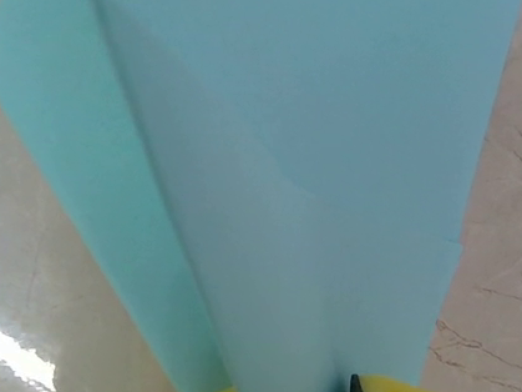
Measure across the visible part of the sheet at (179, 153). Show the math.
Real size: about 9.0 cm
Endpoints: (4, 109), (461, 224)
Size in pixels = sqrt((461 - 4)^2 + (224 - 109)^2) = 471 px
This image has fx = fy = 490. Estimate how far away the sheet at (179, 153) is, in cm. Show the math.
Depth = focal length * real size / size in pixels = 490 * 9.0 / 471 = 9.4 cm
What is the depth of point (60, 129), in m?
0.09
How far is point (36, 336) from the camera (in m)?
0.09
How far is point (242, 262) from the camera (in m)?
0.09
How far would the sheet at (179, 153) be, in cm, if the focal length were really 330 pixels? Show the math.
Depth = focal length * real size / size in pixels = 330 * 9.0 / 471 = 6.3 cm
